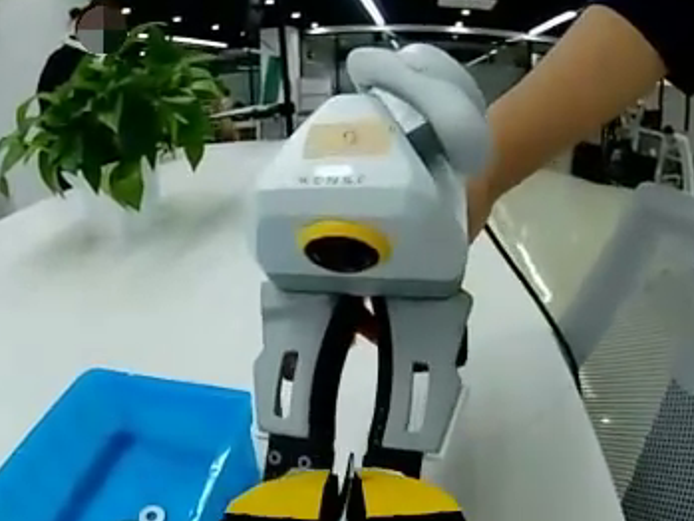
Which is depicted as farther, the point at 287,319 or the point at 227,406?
the point at 227,406

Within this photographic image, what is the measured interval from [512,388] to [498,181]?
0.520ft

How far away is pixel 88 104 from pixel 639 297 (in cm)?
66.6

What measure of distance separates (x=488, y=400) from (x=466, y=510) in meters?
0.10

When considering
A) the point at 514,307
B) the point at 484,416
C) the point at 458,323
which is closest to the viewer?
the point at 458,323

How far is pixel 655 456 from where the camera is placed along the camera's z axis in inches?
8.06

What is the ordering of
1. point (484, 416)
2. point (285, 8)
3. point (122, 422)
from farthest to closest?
point (285, 8), point (484, 416), point (122, 422)

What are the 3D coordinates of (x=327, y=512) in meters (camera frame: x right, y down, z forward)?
(-0.004, 0.059, 0.086)

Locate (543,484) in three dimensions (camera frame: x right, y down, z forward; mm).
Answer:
(116, 128, 200)

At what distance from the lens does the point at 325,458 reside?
5.90 inches

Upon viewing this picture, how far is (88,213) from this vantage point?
78.6 cm

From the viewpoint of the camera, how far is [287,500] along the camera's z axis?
0.284 feet

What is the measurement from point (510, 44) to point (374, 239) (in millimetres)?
6082

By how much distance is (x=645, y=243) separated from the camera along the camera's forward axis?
0.29m

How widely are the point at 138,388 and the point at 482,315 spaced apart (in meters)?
0.30

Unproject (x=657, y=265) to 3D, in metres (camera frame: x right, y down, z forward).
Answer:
(0.252, 0.001, 0.273)

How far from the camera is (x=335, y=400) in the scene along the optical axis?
0.17 metres

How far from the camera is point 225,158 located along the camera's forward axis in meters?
1.37

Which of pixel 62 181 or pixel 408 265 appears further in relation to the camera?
pixel 62 181

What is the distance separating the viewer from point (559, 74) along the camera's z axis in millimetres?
209

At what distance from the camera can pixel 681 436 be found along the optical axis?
0.19 metres

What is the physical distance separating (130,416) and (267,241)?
0.607 feet

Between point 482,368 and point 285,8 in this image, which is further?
point 285,8
